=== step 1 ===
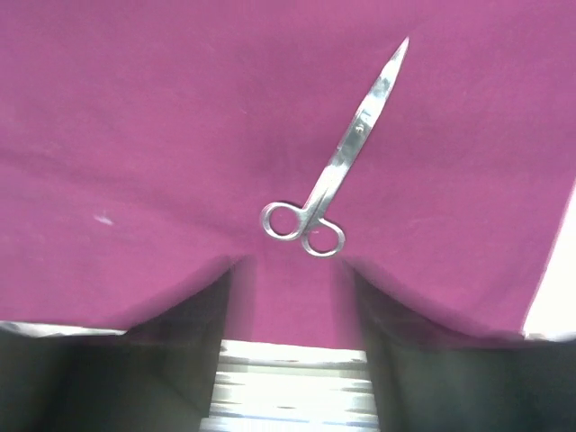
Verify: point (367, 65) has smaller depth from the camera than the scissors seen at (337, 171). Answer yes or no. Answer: Yes
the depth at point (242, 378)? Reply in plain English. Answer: 31.7cm, roughly.
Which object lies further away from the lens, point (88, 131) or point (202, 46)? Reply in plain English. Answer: The more distant is point (88, 131).
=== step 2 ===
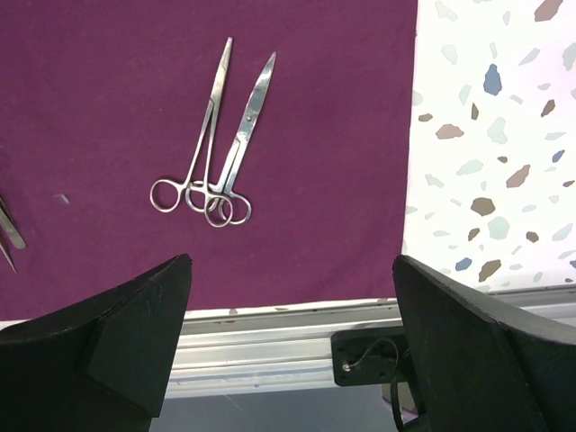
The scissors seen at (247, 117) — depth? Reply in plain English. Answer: Depth: 25.9cm.
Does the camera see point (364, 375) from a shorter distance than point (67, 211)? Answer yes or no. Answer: No
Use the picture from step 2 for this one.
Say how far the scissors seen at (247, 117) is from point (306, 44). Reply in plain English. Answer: Approximately 6.4cm.
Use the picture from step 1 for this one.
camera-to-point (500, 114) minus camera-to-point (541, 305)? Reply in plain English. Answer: My estimate is -5.5cm.
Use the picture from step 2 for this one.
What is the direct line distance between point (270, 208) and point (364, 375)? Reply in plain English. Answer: My estimate is 20.9cm.
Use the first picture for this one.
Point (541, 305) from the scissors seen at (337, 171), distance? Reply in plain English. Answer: Just about 16.7cm.
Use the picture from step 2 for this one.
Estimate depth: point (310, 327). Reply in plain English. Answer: The camera is 35.2cm from point (310, 327).
